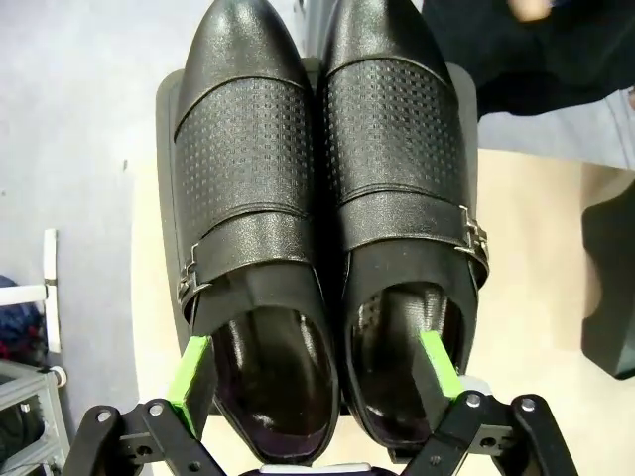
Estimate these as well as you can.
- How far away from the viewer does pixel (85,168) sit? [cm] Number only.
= 116.5
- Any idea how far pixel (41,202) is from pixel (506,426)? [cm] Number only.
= 165.8
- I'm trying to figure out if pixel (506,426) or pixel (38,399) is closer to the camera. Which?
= pixel (506,426)
